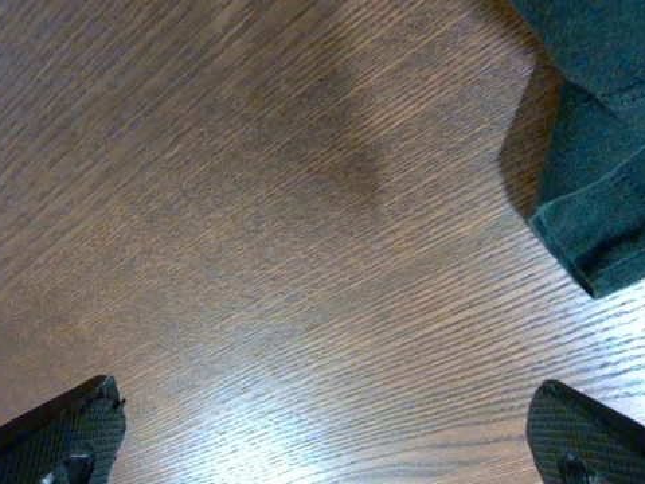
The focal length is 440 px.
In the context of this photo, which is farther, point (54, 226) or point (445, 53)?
point (54, 226)

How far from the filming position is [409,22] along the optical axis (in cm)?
12.1

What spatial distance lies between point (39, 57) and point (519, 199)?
0.165 meters

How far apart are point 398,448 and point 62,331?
15.7 centimetres

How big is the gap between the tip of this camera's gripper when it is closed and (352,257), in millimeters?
65

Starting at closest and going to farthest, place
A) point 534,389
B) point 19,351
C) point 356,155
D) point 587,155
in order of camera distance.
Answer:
point 587,155
point 356,155
point 534,389
point 19,351

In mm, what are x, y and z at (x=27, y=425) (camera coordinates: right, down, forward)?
(-47, 29, 69)

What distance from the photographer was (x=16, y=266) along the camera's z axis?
0.187 metres

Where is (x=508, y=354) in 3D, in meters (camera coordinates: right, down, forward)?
(0.067, 0.040, 0.155)

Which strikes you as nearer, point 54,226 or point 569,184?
point 569,184

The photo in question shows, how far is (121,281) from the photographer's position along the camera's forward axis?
17.8cm

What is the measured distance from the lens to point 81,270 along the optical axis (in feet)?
0.592

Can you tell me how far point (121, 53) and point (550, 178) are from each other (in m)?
0.137

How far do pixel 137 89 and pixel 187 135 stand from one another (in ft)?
0.071

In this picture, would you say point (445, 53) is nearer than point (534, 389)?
Yes

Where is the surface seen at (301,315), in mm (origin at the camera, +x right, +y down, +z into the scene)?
(-8, 28, 167)

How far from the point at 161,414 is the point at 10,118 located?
14.0 cm

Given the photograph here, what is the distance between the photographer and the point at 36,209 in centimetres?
17.3

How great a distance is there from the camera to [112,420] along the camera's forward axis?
0.301ft

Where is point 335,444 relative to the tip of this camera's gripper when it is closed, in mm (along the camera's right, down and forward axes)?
(5, 54, 95)

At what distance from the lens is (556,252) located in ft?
0.442

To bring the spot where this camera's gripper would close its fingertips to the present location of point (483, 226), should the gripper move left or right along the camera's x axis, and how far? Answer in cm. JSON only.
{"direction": "right", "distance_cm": 5.1}

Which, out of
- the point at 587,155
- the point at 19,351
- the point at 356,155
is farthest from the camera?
the point at 19,351

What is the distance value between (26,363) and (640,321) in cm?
26.0

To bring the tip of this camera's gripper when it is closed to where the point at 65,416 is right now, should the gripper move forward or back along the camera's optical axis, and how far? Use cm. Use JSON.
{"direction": "back", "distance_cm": 2.0}

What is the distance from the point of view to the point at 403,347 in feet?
0.535

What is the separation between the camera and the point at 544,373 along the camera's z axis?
15.5 cm
